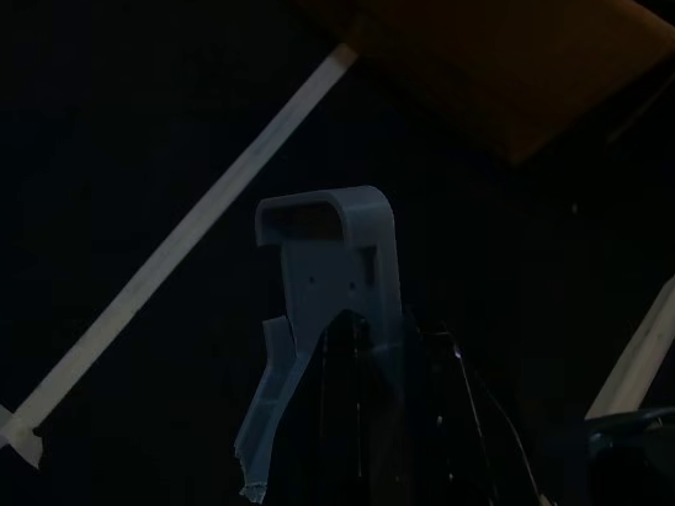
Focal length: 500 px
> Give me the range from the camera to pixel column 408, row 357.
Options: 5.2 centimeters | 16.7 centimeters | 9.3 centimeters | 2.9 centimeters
9.3 centimeters
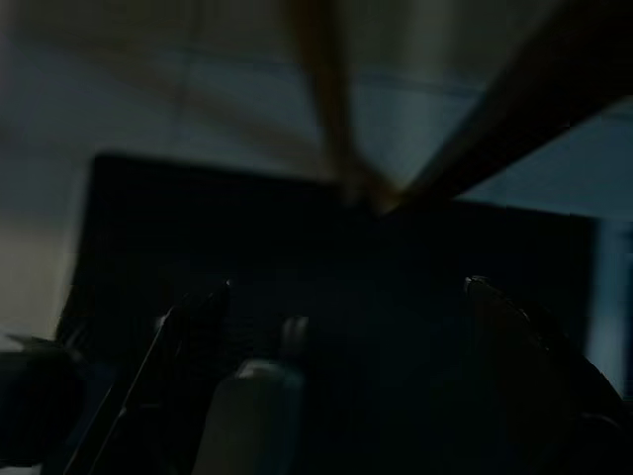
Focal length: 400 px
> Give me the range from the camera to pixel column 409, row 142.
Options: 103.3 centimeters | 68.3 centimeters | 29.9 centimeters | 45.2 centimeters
68.3 centimeters
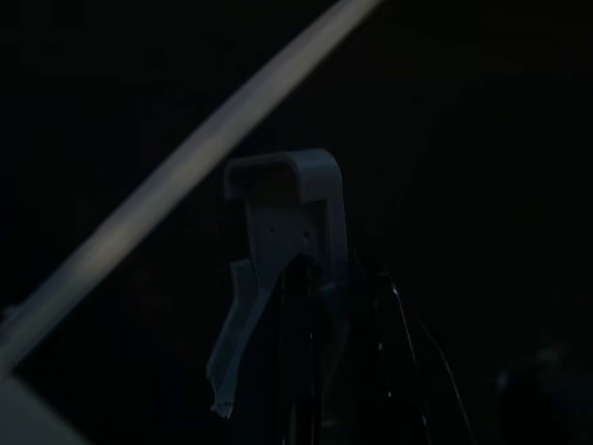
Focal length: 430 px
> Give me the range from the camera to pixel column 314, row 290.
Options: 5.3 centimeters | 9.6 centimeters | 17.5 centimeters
9.6 centimeters
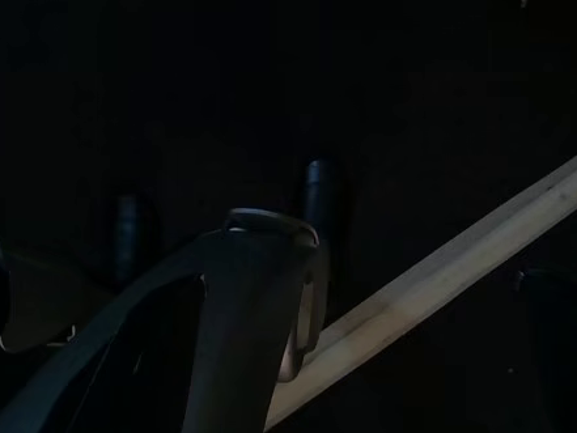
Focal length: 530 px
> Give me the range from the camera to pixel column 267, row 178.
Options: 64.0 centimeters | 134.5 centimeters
64.0 centimeters
